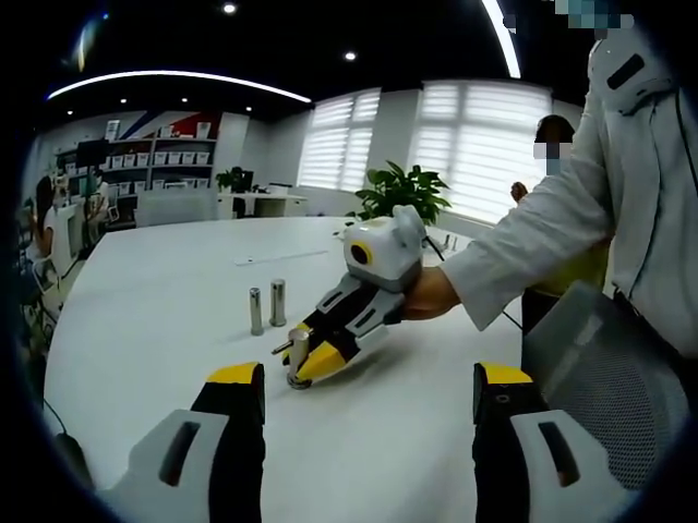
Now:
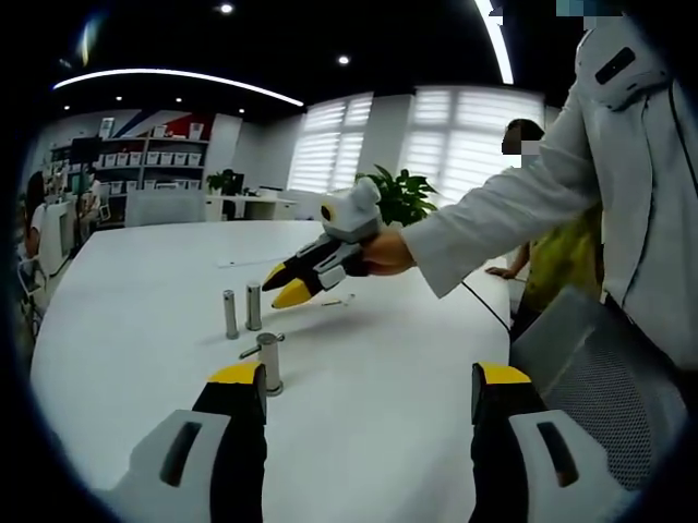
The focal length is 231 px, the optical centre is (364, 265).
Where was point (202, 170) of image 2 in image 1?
[211, 168]
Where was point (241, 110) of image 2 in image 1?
[248, 108]
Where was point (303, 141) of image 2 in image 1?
[312, 137]
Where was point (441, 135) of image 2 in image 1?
[449, 130]
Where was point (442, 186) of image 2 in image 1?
[452, 181]
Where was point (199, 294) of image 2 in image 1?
[219, 292]
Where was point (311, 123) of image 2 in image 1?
[319, 119]
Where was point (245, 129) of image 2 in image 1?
[253, 126]
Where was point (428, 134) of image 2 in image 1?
[436, 129]
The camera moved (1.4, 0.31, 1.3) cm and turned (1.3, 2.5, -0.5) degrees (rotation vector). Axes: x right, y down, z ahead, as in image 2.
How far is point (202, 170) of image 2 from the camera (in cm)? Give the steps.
Match in image 1: (211, 168)
Lens distortion: too large to triangulate
Depth by eye ≈ 360.0 cm
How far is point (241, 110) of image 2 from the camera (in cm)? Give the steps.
Match in image 1: (248, 108)
Lens distortion: too large to triangulate
Depth by eye ≈ 378.2 cm
